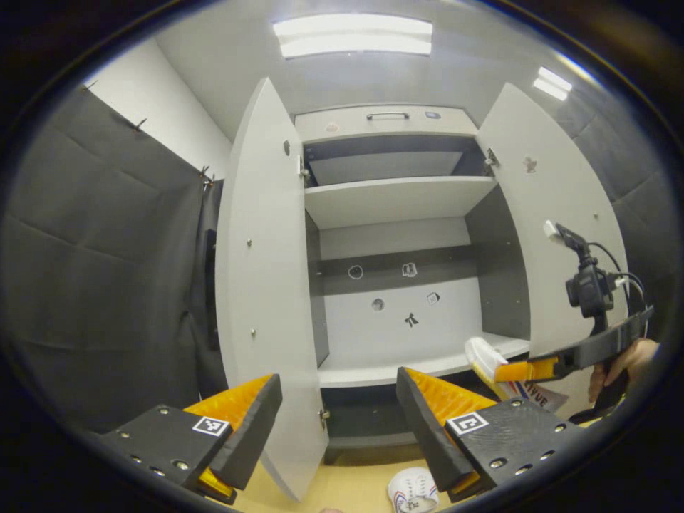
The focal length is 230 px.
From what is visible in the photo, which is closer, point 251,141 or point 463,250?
point 251,141

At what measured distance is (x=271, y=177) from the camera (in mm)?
309

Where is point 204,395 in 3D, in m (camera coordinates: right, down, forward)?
(-0.624, 0.716, 0.709)

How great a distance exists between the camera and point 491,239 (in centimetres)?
51.7

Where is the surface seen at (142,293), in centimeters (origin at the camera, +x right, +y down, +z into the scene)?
(-79.8, 16.7, 63.8)

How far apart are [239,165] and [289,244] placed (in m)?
0.174

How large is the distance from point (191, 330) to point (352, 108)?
3.933 feet

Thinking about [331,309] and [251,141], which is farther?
[331,309]

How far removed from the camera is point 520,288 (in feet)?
1.302

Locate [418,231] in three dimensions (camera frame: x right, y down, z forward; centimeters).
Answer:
(23.5, -8.6, 66.7)

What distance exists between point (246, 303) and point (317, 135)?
0.556 metres

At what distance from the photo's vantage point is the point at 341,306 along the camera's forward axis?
2.125 feet

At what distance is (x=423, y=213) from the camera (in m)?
0.637

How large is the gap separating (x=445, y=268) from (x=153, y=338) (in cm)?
110.6

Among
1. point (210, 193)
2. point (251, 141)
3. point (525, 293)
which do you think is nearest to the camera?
point (251, 141)

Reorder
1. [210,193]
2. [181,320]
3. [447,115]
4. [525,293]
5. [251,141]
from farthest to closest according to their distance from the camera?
[210,193] → [181,320] → [447,115] → [525,293] → [251,141]

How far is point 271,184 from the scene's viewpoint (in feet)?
0.999

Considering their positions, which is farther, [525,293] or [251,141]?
[525,293]

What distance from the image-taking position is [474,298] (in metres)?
0.585

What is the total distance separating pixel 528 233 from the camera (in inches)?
14.33

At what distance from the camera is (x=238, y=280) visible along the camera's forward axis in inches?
7.58

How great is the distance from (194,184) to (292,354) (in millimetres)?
1387

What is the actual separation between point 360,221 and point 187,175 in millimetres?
1188
